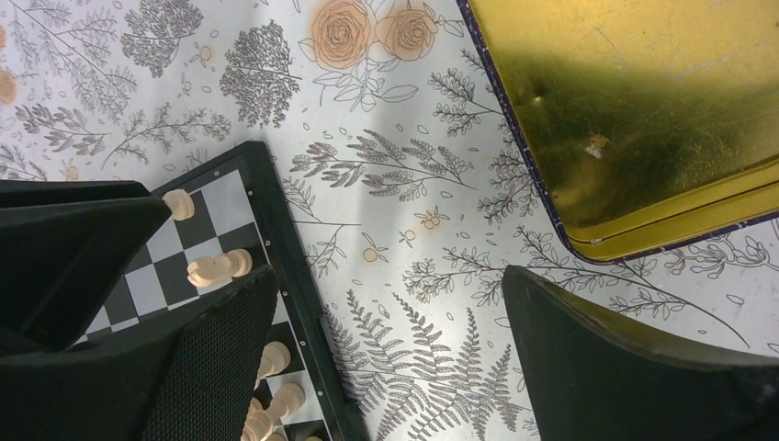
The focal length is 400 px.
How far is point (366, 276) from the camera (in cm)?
23.5
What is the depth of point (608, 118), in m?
0.178
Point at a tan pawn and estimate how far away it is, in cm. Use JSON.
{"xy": [176, 197], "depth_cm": 21.7}
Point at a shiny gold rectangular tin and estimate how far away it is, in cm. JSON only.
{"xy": [639, 80], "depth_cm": 17.2}
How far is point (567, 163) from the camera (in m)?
0.187
